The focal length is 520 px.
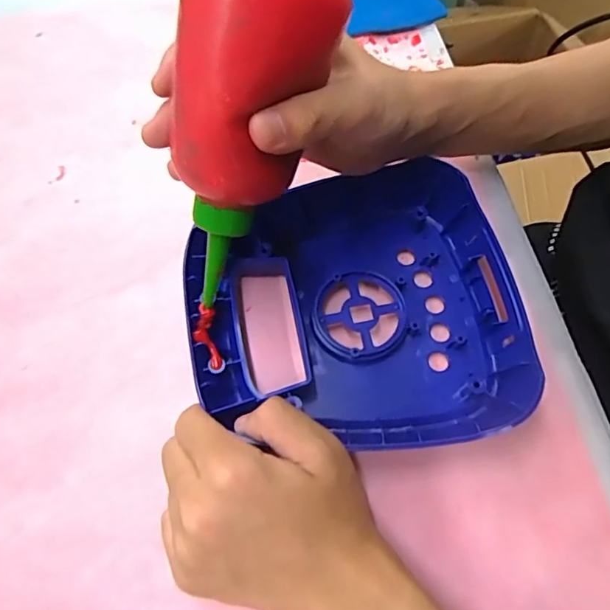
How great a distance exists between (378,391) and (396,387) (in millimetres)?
10

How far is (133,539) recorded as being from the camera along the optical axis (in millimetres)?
267

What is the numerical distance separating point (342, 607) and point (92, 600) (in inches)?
5.04

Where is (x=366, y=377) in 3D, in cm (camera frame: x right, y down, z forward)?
(3.6, 4.2, 30.2)

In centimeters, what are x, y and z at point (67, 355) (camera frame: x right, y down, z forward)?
(-14.0, 3.0, 30.9)

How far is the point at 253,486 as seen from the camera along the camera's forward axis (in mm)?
213

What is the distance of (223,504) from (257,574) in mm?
35

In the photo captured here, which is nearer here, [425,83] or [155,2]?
[425,83]

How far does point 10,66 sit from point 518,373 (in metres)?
0.427

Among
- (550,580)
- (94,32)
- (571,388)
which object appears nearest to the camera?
(550,580)

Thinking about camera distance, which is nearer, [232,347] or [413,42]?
[232,347]

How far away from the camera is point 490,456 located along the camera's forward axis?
0.937 ft

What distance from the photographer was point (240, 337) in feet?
0.960

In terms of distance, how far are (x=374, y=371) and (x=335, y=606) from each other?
0.413 ft

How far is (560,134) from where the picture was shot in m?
0.339

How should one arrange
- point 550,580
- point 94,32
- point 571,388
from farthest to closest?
point 94,32 → point 571,388 → point 550,580

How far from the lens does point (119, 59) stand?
16.19 inches

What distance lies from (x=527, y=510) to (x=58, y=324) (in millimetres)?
289

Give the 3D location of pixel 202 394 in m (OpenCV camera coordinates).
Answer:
(-0.052, 0.046, 0.267)

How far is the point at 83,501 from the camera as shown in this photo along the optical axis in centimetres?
27.7

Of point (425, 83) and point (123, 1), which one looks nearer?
point (425, 83)

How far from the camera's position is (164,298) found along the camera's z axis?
1.056 ft

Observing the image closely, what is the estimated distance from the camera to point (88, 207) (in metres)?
0.351
